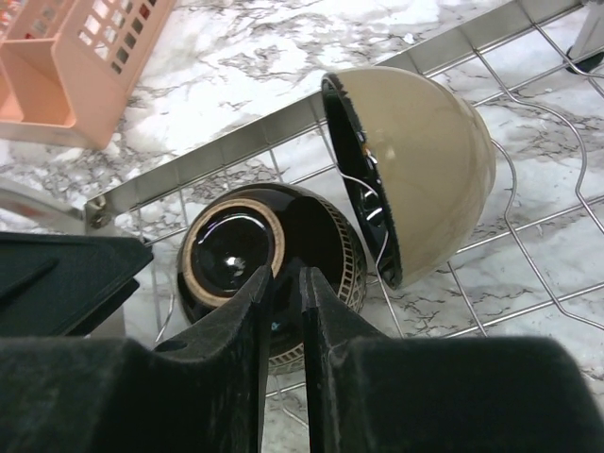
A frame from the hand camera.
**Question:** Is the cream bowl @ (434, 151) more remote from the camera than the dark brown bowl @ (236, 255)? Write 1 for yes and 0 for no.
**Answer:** 0

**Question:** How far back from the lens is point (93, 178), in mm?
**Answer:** 384 mm or so.

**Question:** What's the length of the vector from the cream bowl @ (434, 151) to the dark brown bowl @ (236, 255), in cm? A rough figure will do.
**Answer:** Estimated: 10 cm.

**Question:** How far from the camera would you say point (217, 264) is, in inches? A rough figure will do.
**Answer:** The camera is 7 in from point (217, 264).

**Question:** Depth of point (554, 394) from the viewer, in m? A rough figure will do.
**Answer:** Estimated at 0.03 m.

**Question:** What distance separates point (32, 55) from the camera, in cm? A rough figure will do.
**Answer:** Around 36 cm.

